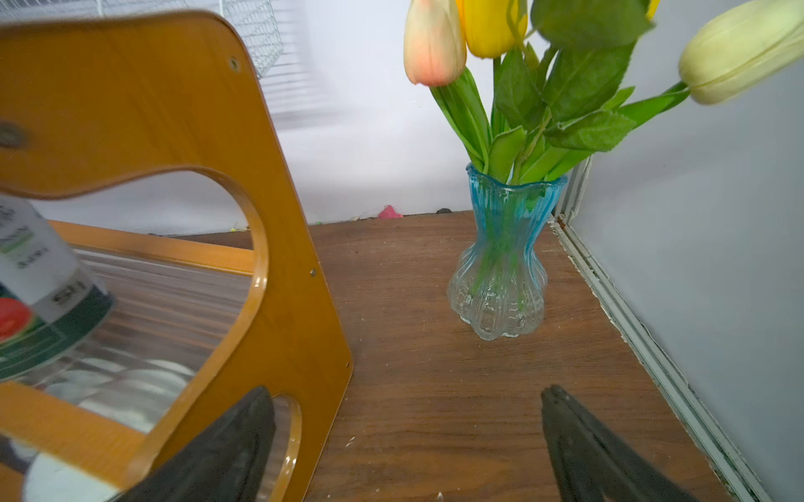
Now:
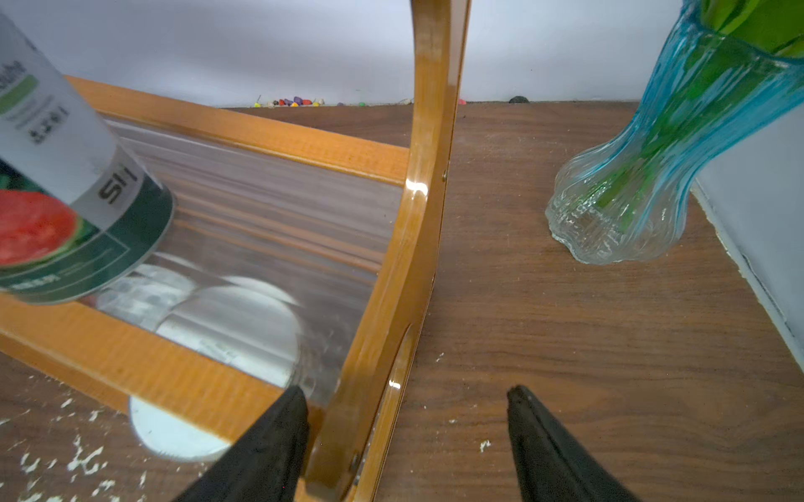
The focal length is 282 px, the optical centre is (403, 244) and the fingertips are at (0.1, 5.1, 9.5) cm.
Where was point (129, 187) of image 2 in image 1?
[78, 293]
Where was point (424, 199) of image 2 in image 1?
[263, 287]
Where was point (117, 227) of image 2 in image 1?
[60, 321]
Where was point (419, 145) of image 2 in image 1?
[259, 249]
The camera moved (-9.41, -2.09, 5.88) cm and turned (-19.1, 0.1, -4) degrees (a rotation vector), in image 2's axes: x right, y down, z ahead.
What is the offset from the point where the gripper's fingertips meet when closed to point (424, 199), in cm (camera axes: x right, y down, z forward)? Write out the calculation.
Same point in image 1: (263, 287)
Lens distortion: small
With the camera's turn undone = (263, 287) rotated by (19.1, -0.1, 4) degrees = (261, 182)
Disparity in x = 261 − 424 = -163 px
Pixels from centre = 261 − 403 = -142 px
Depth = (focal length × move right − pixels from centre × move ahead) ÷ disparity = (282 × (-9.41) − (-142) × 5.88) ÷ (-163) = (-2653.62 − (-834.96)) ÷ (-163) = -1818.66 ÷ (-163) = 11.2 cm
Right of the camera ≈ 0.8 cm
Down from the camera ≈ -1.6 cm
From the fingertips = (right, down, depth) − fingertips = (0.8, -1.6, 11.2) − (0.1, 5.1, 9.5) = (0.7, -6.7, 1.7) cm
Between the fingers? no
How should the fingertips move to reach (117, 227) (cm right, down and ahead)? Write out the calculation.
Same point in image 1: (60, 321)
Lens distortion: small
With the camera's turn undone = (60, 321) rotated by (19.1, -0.1, 4) degrees = (64, 202)
Disparity in x = 64 − 117 = -53 px
Pixels from centre = 64 − 403 = -339 px
Depth = (focal length × move right − pixels from centre × move ahead) ÷ disparity = (282 × (-9.41) − (-339) × 5.88) ÷ (-53) = (-2653.62 − (-1993.32)) ÷ (-53) = -660.3 ÷ (-53) = 12.5 cm
Right of the camera = (x − centre x) × depth ÷ focal length = (117 − 403) × 12.5 ÷ 282 = -12.7 cm
Down from the camera = (y − centre y) × depth ÷ focal length = (227 − 244) × 12.5 ÷ 282 = -0.8 cm
From the fingertips = (right, down, depth) − fingertips = (-12.7, -0.8, 12.5) − (0.1, 5.1, 9.5) = (-12.8, -5.9, 3.0) cm
Between the fingers? no
